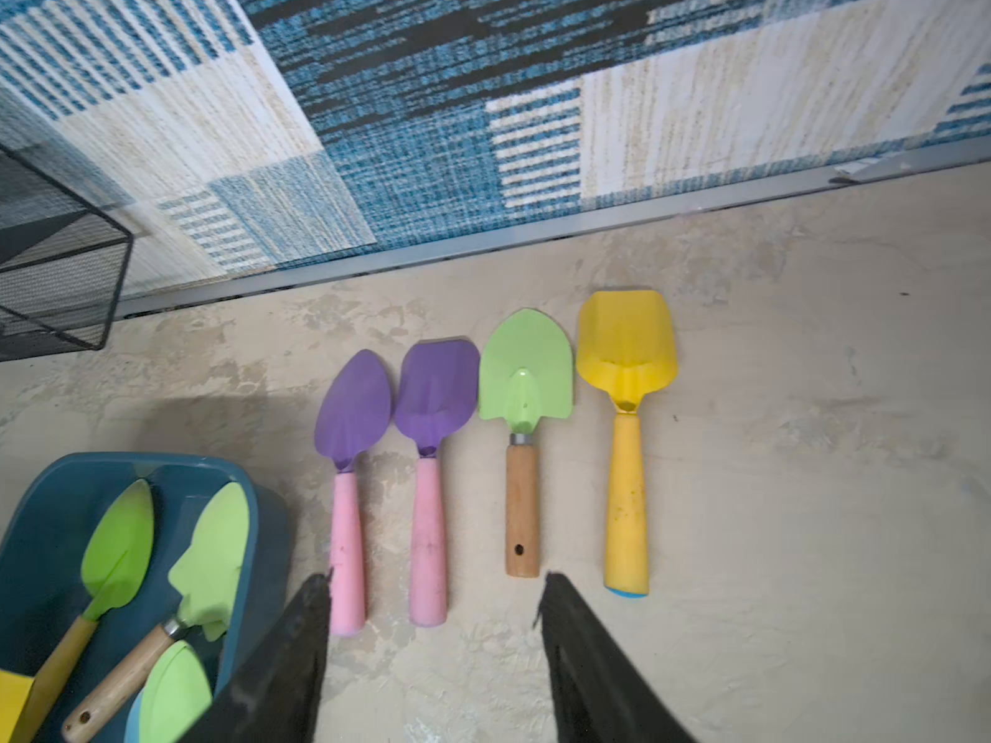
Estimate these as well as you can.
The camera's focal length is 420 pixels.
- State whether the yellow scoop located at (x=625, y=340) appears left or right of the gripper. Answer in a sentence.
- To center on the yellow scoop located at (x=625, y=340), the arm must translate right.
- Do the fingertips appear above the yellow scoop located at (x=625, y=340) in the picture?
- No.
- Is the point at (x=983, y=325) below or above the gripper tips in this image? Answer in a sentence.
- In the image, the point at (x=983, y=325) is above the gripper tips.
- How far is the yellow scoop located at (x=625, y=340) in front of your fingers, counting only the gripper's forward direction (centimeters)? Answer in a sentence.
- Measured along the approach axis, the fingertips are short of the yellow scoop located at (x=625, y=340) by 21.5 centimeters.
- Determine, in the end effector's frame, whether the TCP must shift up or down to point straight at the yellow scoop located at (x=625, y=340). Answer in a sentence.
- For pointing at the yellow scoop located at (x=625, y=340), the required vertical shift in the gripper frame is down.
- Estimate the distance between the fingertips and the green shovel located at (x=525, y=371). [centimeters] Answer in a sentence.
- Measured at the fingertips, my distance to the green shovel located at (x=525, y=371) is 24.3 centimeters.
